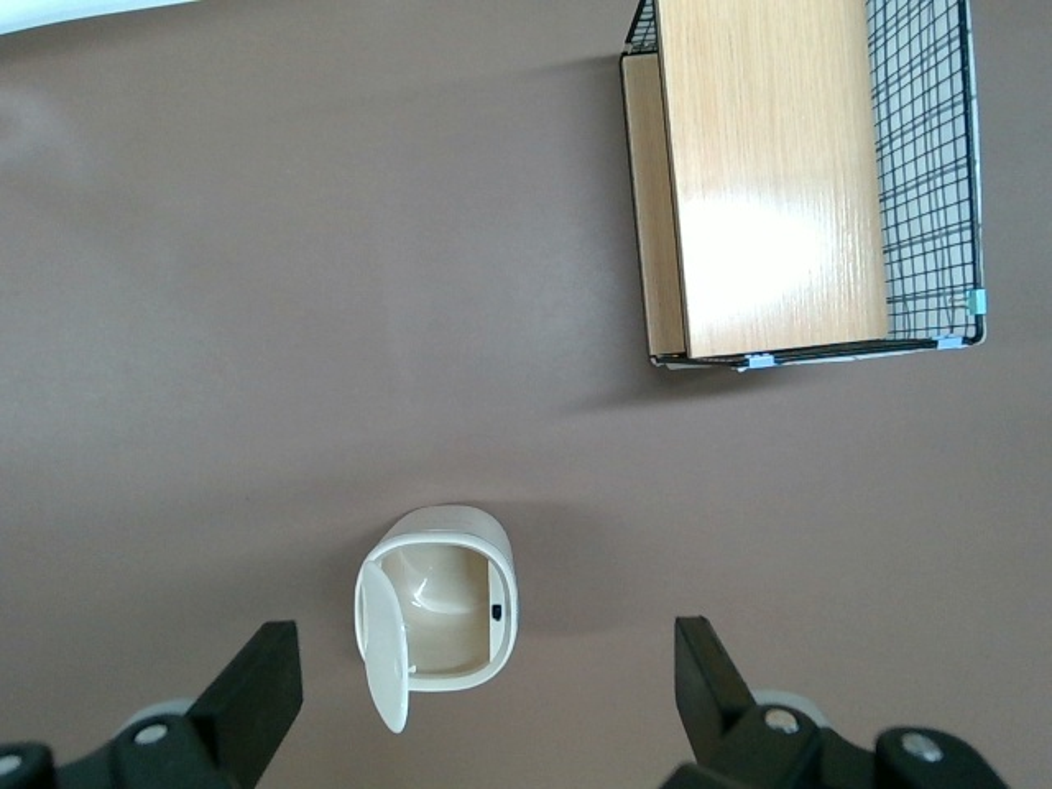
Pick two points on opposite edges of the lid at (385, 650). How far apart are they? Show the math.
True size ≈ 12.1 cm
Opposite edges: (377, 565), (393, 730)
Size in the image = sqrt((393 - 377)^2 + (730 - 565)^2) = 166 px
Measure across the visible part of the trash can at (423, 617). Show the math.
True size ≈ 13.6 cm
Opposite edges: (356, 630), (517, 601)
Size in the image = sqrt((517 - 356)^2 + (630 - 601)^2) = 164 px
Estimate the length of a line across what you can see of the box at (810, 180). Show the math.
True size ≈ 29.9 cm
Opposite edges: (632, 188), (980, 173)
Size in the image = sqrt((980 - 632)^2 + (188 - 173)^2) = 348 px
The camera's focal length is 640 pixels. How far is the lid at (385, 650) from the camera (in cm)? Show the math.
Depth = focal length * true size / size in the image = 640 * 12.1 / 166 = 46.7 cm
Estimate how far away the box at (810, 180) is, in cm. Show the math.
Depth = focal length * true size / size in the image = 640 * 29.9 / 348 = 55.0 cm
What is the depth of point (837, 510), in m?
0.661
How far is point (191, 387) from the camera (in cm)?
63.7
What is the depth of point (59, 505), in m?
0.640
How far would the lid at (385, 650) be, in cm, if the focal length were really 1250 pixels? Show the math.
Depth = focal length * true size / size in the image = 1250 * 12.1 / 166 = 91.1 cm
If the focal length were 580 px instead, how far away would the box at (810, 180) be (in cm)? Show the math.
Depth = focal length * true size / size in the image = 580 * 29.9 / 348 = 49.8 cm
